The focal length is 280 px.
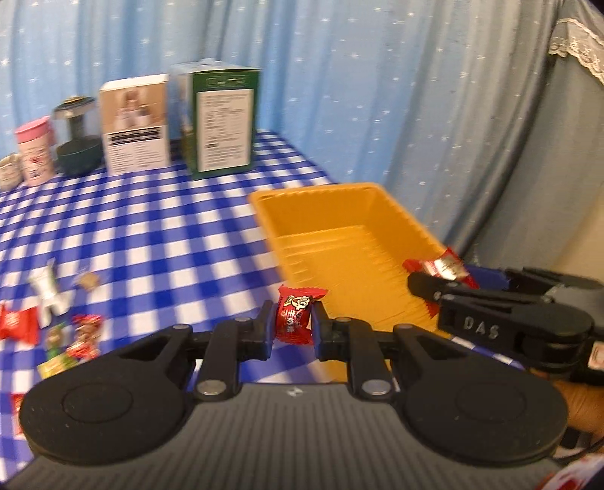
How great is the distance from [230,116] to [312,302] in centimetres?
41.0

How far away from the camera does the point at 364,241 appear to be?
0.423 m

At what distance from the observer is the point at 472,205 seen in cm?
107.7

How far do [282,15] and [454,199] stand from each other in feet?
3.030

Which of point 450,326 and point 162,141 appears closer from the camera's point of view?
point 450,326

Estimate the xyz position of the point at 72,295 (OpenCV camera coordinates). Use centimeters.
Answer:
(-27.4, 7.1, 26.3)

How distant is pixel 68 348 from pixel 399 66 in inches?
41.09

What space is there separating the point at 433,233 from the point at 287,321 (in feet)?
3.807

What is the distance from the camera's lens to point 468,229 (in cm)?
112.3

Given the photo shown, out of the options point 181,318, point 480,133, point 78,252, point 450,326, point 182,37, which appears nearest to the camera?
point 450,326

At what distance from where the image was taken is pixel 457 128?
0.842 m

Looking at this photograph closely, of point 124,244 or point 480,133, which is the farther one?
point 480,133

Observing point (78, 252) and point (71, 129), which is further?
point (71, 129)

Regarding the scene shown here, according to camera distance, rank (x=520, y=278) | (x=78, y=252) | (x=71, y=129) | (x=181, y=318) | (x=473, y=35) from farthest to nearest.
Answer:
1. (x=473, y=35)
2. (x=71, y=129)
3. (x=78, y=252)
4. (x=181, y=318)
5. (x=520, y=278)

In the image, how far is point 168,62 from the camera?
0.539 metres

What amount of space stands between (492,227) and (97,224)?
52.96 inches

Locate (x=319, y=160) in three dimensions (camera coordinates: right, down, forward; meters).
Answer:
(0.085, -0.265, 0.923)

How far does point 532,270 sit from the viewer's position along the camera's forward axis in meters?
0.161

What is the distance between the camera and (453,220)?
3.605 feet

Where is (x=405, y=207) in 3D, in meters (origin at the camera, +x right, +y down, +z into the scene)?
(0.449, -0.126, 1.067)

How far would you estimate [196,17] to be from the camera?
0.507 meters

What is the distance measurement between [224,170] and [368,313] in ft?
1.200

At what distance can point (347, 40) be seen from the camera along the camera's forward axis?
65.7cm
